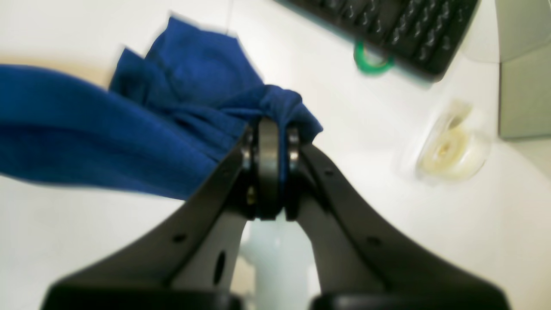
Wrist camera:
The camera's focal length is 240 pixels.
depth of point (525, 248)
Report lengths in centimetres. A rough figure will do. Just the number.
32
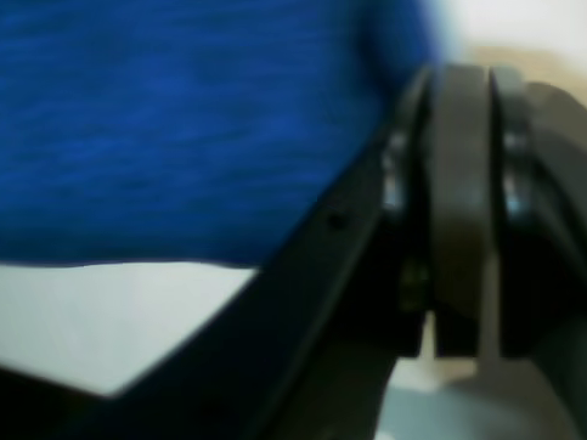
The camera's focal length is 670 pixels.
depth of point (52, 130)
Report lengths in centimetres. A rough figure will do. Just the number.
21
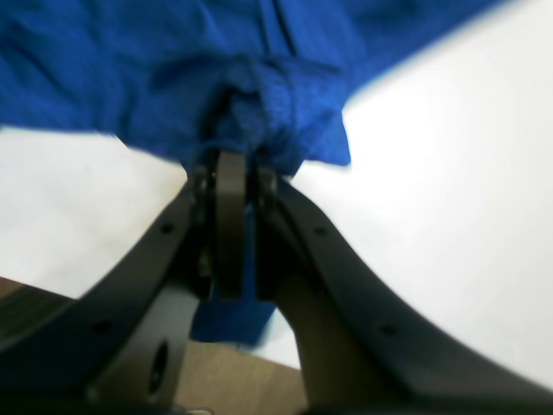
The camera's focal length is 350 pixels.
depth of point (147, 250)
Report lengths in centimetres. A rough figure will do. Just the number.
7
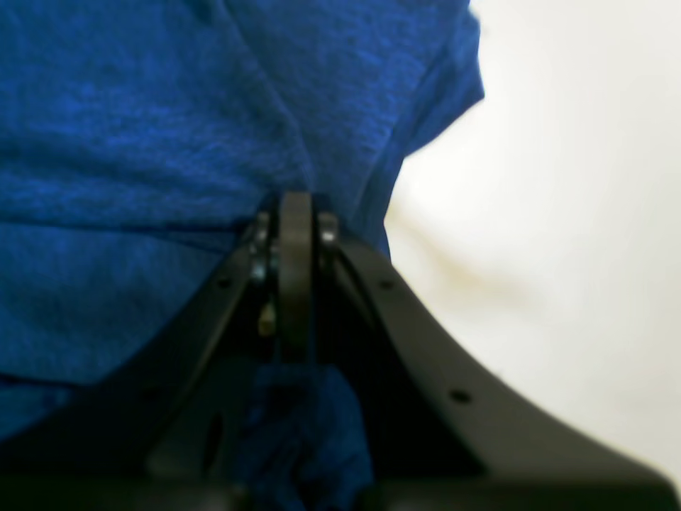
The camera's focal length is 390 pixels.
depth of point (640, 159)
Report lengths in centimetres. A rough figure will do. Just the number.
16
